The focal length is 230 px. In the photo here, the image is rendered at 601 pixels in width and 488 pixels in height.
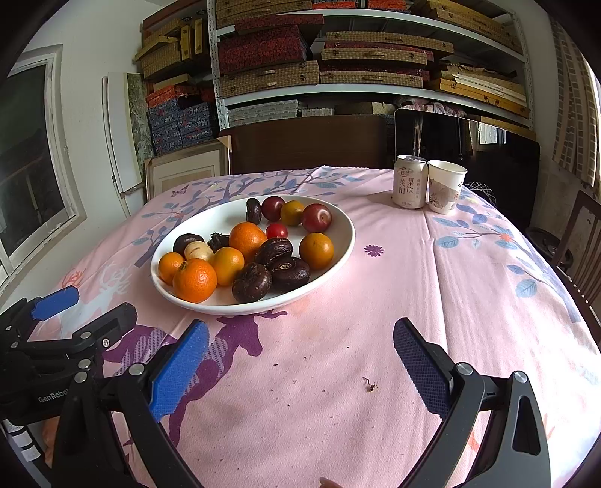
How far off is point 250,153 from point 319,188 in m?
0.836

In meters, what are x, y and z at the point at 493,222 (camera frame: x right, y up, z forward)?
(0.327, 0.058, 0.294)

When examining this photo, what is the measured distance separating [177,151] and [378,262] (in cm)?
136.2

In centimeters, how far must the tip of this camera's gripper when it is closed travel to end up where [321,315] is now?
8.4

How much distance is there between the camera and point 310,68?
0.859m

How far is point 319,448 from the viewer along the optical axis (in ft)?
0.364

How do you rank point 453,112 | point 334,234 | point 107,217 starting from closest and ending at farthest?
point 334,234 → point 453,112 → point 107,217

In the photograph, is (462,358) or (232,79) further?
(232,79)

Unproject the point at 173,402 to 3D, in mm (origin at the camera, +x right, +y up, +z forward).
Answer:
(-46, -52, 61)

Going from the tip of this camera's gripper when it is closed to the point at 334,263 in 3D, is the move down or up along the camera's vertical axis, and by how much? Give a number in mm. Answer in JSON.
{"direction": "up", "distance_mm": 29}

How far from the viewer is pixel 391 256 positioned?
269 mm

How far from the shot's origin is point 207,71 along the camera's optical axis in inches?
47.22

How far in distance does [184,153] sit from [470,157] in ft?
5.166

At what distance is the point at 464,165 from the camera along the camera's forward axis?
89.1 centimetres

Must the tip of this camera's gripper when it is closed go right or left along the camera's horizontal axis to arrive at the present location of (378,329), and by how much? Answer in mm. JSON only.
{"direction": "right", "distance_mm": 66}

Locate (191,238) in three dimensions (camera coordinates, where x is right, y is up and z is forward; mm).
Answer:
(-130, 20, 252)

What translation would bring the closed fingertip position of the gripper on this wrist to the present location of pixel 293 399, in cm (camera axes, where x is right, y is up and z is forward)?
(-0.8, -6.7, 1.5)

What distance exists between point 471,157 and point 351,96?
717 mm

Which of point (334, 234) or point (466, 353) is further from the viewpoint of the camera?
point (334, 234)

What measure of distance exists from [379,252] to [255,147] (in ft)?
3.515

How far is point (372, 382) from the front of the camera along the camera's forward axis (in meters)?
0.147

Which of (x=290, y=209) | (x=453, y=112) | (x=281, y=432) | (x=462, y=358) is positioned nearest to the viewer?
(x=281, y=432)

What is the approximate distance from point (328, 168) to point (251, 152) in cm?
70.5

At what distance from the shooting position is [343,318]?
0.203 meters

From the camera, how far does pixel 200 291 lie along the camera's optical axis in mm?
191

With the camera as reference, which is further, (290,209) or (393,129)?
(393,129)

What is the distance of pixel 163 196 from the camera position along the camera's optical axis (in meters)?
0.579
